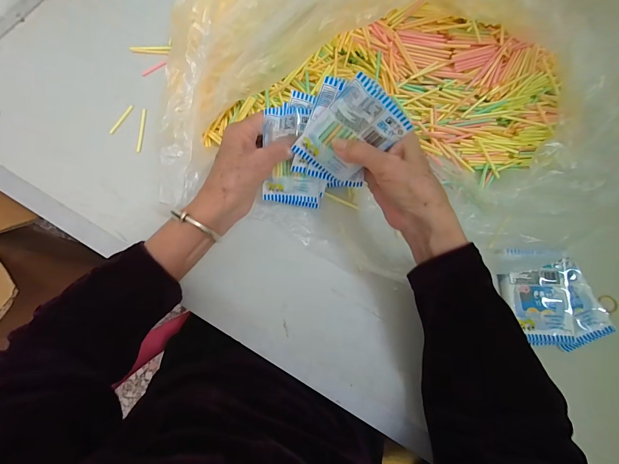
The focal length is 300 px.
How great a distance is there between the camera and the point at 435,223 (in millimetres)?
250

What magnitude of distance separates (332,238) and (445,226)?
0.142 metres

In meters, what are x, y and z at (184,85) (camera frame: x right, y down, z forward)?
(-0.126, -0.148, 0.303)

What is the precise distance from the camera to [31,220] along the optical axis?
0.395 metres

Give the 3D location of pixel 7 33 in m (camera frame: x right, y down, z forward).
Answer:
(-0.434, -0.286, 0.431)

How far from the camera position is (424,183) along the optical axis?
247mm

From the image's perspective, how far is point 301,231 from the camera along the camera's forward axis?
365 millimetres

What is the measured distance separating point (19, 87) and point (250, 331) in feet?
1.538

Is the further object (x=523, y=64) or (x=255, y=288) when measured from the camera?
(x=523, y=64)

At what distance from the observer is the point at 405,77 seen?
0.413 m

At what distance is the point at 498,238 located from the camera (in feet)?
1.190

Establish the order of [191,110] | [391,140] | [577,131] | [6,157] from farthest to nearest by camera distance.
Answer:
[6,157]
[577,131]
[191,110]
[391,140]

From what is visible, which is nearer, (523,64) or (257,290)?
(257,290)

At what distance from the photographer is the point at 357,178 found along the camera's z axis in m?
0.331

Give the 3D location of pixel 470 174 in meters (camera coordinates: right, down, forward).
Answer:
(0.211, -0.075, 0.392)

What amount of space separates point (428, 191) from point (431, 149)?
0.588 ft

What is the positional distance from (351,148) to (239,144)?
0.343 ft

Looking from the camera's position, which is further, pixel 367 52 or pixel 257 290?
pixel 367 52

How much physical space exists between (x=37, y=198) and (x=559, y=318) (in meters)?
0.637

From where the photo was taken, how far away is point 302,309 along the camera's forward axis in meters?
0.350

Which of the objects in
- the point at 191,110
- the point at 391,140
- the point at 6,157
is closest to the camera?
the point at 391,140

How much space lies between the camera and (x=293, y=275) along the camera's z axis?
1.170 feet

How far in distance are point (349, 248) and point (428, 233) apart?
11.9 centimetres
